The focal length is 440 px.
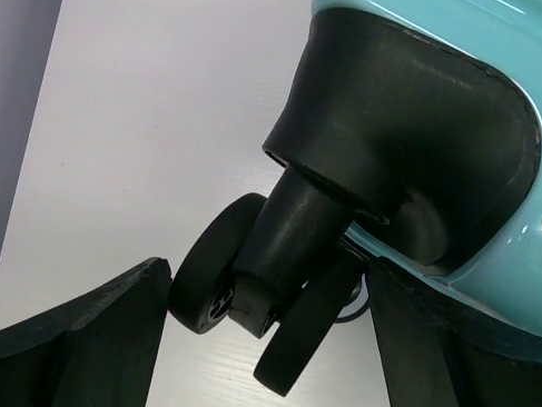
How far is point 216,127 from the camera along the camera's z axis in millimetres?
357

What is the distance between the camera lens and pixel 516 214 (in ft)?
0.334

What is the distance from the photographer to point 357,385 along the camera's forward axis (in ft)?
1.028

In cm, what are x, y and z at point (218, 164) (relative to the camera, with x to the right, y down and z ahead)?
(-4.2, -3.2, 35.3)

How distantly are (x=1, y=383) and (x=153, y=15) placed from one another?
37.4 cm

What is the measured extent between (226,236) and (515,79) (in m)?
0.089

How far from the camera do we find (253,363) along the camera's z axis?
331 millimetres

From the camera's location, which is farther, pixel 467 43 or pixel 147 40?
pixel 147 40

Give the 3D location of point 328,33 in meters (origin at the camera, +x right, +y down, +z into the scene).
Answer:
(0.016, -0.046, 0.118)

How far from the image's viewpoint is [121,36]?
0.385 m

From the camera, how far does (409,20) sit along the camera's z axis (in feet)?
0.353

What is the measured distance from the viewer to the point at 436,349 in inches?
3.27

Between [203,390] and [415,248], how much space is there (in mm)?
271

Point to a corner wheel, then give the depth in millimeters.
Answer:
(212,278), 133 millimeters

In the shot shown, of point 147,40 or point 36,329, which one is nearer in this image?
point 36,329

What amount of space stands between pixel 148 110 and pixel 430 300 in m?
0.323

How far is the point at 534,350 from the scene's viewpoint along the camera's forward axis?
0.066 m
